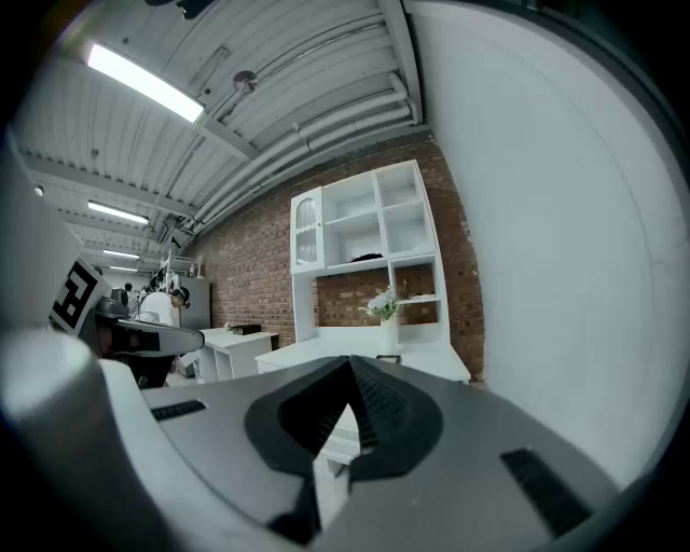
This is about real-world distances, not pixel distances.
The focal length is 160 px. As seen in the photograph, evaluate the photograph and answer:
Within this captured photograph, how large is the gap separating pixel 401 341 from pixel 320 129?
1.918 metres

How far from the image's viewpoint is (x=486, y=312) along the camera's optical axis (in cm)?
84.6

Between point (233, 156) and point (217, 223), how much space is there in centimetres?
144.0

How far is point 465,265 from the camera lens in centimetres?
98.7

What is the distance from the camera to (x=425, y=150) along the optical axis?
1157 millimetres

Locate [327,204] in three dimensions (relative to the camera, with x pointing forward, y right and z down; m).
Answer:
(1.190, -0.159, -0.557)

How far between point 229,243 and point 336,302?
2.050 metres

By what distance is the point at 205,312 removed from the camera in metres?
2.077

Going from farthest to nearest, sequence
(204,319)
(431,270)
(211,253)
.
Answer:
(211,253)
(204,319)
(431,270)

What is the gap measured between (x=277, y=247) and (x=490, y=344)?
2.028 meters

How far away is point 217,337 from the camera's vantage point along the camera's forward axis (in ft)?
4.325

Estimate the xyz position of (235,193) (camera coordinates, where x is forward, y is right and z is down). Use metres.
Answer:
(1.792, -1.502, -1.112)

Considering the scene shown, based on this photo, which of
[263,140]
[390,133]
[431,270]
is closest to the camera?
[431,270]

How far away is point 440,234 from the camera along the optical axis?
107.3 cm

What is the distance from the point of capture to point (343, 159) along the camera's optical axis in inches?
58.34

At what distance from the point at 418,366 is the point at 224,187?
8.507 feet

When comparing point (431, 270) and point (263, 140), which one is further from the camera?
point (263, 140)

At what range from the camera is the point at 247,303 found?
1.814 metres

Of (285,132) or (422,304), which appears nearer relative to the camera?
(422,304)

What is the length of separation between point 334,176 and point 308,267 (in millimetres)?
1042

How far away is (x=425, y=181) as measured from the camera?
1.143 metres

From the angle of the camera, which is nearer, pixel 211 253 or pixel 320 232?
pixel 320 232

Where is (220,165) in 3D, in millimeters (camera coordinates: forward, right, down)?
(1634, -1743, -1521)
